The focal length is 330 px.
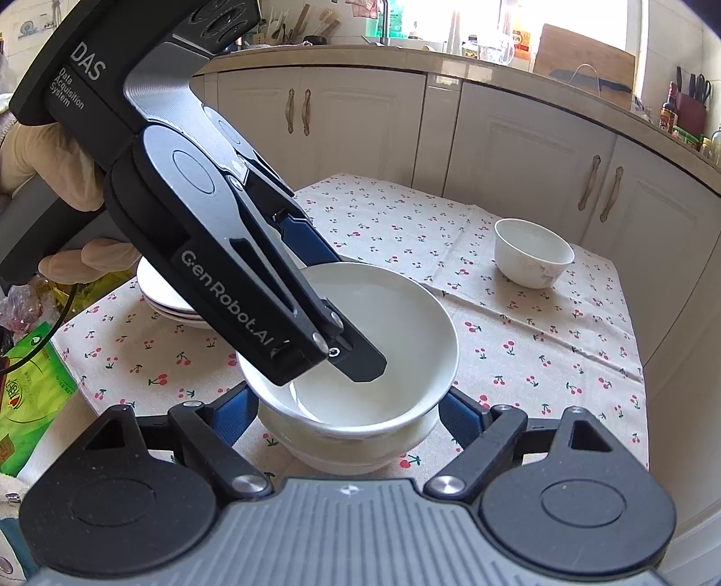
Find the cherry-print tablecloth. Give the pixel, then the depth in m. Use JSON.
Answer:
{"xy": [518, 334], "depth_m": 0.303}

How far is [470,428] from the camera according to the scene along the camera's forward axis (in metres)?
0.104

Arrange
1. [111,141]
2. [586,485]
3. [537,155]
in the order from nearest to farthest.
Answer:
1. [586,485]
2. [111,141]
3. [537,155]

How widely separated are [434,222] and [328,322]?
0.427 metres

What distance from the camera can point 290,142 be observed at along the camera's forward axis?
944 millimetres

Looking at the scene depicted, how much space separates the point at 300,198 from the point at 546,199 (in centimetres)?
57.5

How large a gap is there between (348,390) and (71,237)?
0.152 meters

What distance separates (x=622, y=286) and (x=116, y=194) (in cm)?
96.5

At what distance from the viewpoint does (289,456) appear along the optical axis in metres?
0.198

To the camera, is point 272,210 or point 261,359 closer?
point 261,359

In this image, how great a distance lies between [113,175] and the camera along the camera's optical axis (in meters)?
0.065

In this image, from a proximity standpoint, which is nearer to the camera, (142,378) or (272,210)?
(272,210)

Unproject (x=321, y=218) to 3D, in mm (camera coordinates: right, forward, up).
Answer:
(-41, 478, 133)

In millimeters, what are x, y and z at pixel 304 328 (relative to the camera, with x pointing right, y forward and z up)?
(-12, 92, -5)

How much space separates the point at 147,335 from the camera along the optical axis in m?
0.274

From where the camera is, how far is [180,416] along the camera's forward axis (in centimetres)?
8.1

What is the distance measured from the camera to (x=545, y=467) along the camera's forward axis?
5.6 cm

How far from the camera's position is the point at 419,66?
61.0cm

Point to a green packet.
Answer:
(32, 388)
